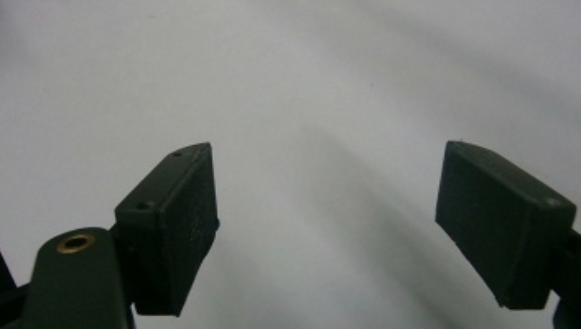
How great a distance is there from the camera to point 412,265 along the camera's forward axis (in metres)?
0.13

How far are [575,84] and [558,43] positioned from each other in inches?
0.86

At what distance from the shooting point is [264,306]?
0.14 meters

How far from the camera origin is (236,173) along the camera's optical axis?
16.8 centimetres

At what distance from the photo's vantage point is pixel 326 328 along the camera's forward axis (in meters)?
0.13

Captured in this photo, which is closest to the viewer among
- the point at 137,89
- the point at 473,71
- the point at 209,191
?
the point at 209,191

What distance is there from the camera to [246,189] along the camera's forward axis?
16.3 centimetres

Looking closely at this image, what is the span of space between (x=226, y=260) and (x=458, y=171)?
0.10 m

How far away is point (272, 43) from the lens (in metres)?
0.20

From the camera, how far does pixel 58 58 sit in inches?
9.80

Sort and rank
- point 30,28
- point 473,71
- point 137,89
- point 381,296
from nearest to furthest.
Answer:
point 381,296
point 473,71
point 137,89
point 30,28

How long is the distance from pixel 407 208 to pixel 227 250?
76 mm

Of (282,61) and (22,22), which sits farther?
(22,22)

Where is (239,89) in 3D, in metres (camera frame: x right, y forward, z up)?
(-0.027, 0.191, 0.039)

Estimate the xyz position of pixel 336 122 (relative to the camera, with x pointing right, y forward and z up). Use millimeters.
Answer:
(21, 165, 19)

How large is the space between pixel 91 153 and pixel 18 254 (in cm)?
6.2

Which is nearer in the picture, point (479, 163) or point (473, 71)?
point (479, 163)

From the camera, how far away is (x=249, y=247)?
0.15m

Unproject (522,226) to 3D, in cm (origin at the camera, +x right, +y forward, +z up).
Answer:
(4.7, 6.9, -1.2)

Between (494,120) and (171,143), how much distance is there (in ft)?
0.50

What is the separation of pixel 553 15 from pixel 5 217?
29.3cm

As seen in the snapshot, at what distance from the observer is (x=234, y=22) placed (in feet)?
0.70

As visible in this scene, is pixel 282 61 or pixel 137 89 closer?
pixel 282 61
